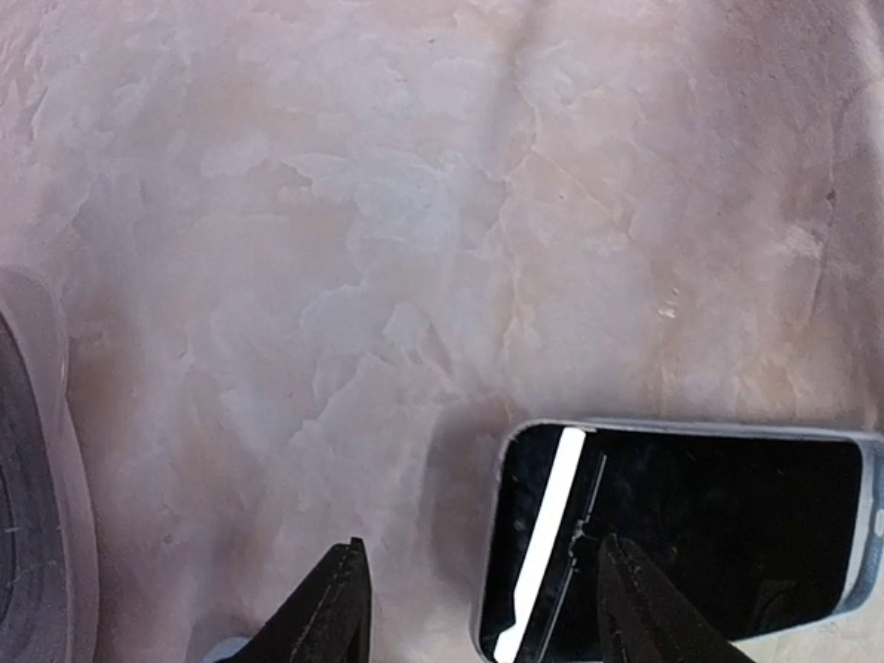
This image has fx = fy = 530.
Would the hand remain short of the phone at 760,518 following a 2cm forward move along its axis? Yes
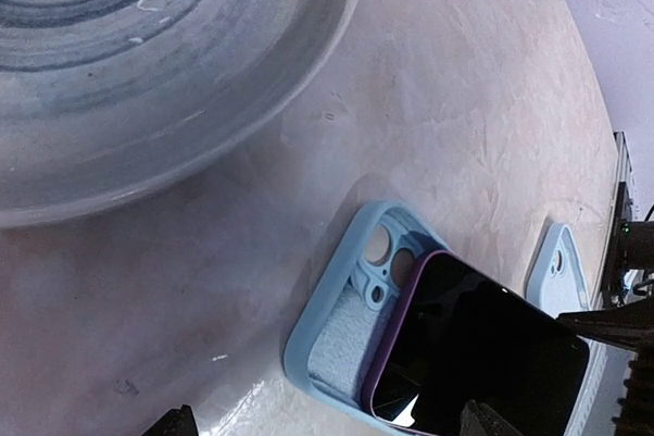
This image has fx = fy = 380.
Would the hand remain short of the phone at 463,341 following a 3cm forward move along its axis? Yes
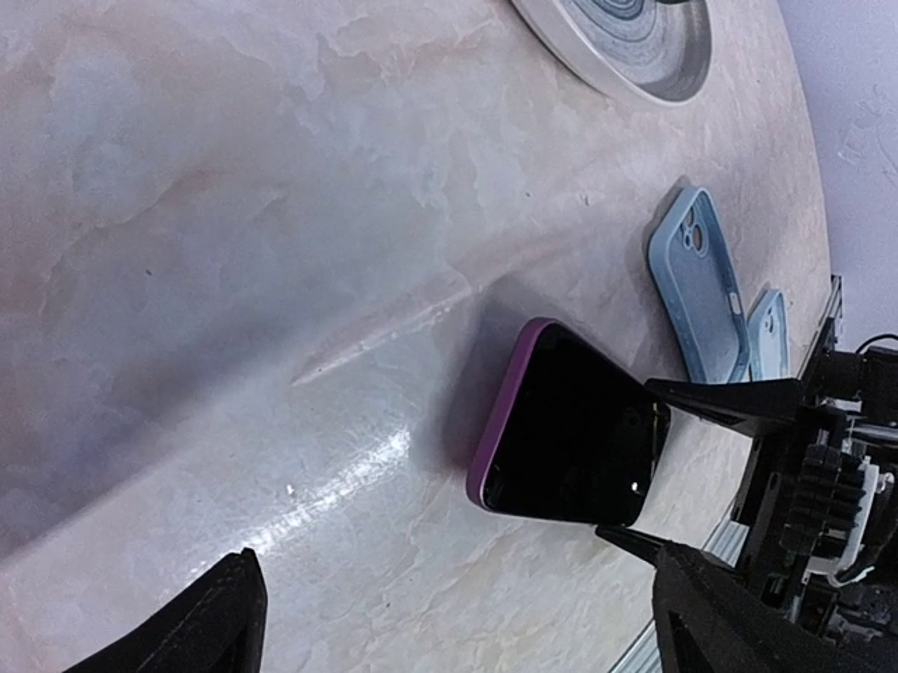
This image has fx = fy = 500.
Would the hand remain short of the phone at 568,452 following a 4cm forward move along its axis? Yes
